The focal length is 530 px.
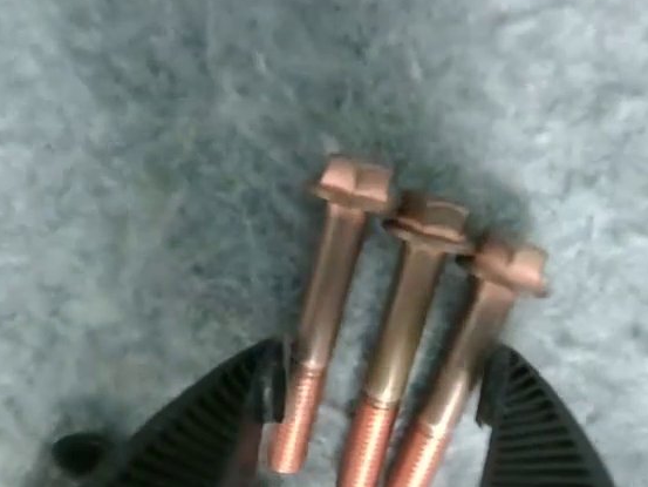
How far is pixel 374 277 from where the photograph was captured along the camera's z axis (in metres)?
0.124

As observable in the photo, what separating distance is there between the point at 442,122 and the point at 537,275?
0.039m

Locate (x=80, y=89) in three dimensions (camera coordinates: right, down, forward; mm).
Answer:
(-53, -33, 117)

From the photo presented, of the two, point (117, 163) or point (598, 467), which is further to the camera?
point (117, 163)

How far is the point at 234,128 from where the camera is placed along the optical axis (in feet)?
0.388

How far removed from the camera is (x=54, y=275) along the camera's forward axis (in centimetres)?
12.2

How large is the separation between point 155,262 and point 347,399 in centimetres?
5.6

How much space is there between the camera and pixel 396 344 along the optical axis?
0.117 m

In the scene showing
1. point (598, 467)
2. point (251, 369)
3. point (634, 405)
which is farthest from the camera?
point (634, 405)

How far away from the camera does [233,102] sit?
4.62 inches

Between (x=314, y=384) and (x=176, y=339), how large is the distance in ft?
0.113

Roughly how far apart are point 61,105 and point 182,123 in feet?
0.086

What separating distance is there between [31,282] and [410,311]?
87mm

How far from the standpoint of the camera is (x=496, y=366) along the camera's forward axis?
113 mm

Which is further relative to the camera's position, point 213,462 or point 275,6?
point 275,6

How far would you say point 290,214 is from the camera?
12.1cm

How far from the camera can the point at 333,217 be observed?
0.365ft

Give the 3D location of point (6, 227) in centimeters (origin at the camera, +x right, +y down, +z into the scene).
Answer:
(-7.2, -0.4, 12.0)

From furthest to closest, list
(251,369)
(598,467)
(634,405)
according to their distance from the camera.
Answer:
(634,405), (251,369), (598,467)

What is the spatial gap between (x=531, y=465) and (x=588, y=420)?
0.176 ft

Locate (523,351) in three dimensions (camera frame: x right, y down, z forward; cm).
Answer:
(4.8, 2.6, 12.7)

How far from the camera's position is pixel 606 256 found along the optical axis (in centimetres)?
12.4
